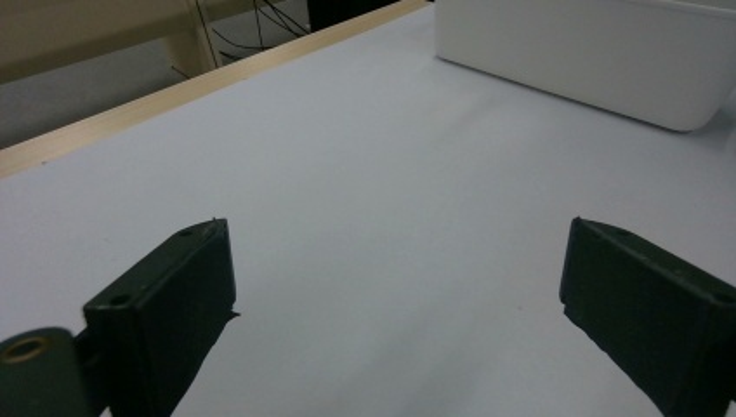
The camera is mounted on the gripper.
So how far away from us is the white bin at x=591, y=56 in this picture?
[1] 60.7 centimetres
[2] 31.9 centimetres
Answer: [2] 31.9 centimetres
So how far away from us is the point at x=545, y=176 in this picture?
[1] 28.8 centimetres
[2] 91.4 centimetres
[3] 51.3 centimetres
Answer: [1] 28.8 centimetres
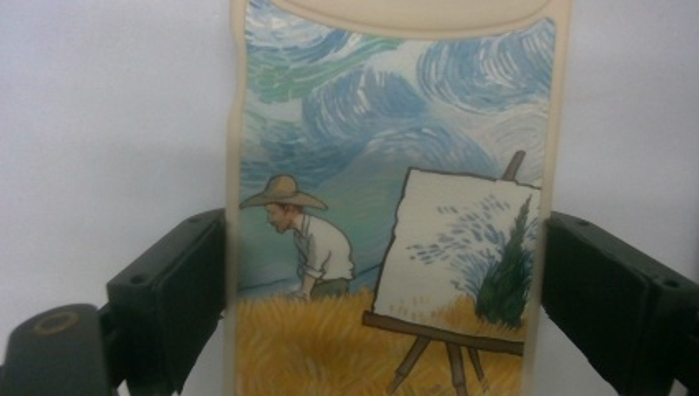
So how far away from us is the white counter at x=106, y=124 in this picture?
[1] 17.3 centimetres
[2] 9.5 centimetres
Answer: [2] 9.5 centimetres
So how far away from us is the phone case at x=396, y=215 in this picture?
[1] 4.9 centimetres
[2] 7.6 centimetres
Answer: [2] 7.6 centimetres
